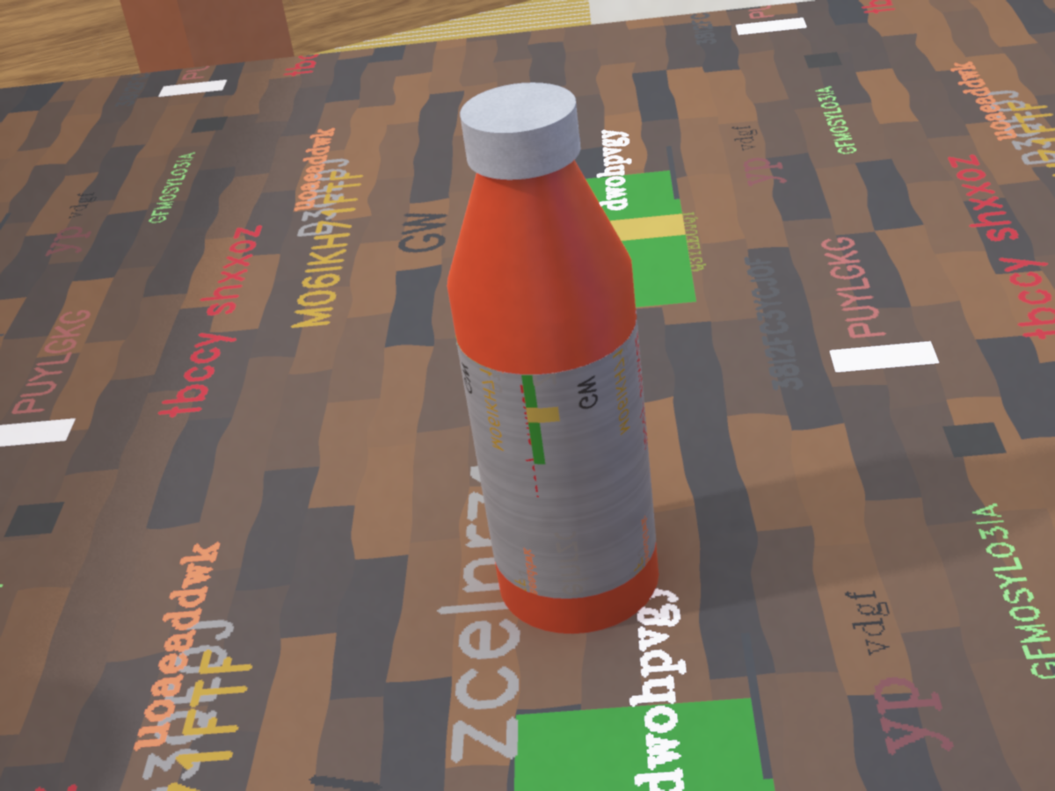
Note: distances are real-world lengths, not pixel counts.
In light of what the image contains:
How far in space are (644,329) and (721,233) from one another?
0.264ft

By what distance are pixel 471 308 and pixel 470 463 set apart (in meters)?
0.143

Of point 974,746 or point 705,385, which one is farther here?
point 705,385

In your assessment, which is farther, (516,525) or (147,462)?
(147,462)

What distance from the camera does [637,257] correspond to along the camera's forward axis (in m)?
0.627

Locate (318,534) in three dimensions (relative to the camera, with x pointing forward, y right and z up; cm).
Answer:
(49.9, -7.2, -4.8)

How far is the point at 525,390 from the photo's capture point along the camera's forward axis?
39.3cm

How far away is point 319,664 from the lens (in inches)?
17.62

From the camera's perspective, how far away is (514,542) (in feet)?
1.417

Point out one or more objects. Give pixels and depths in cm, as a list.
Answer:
- bottle [551, 369]: 38.9 cm

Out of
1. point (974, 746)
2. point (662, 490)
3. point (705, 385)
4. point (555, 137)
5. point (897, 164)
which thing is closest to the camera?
point (555, 137)

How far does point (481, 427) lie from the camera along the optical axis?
414 mm

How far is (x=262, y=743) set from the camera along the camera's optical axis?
1.391 feet

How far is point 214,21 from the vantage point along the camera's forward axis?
5.066 feet

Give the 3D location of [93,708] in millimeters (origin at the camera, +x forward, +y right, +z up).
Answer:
(444, -133, -96)

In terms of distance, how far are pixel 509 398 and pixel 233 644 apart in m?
0.134

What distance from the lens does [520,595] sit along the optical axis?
0.445 m

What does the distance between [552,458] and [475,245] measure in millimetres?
65
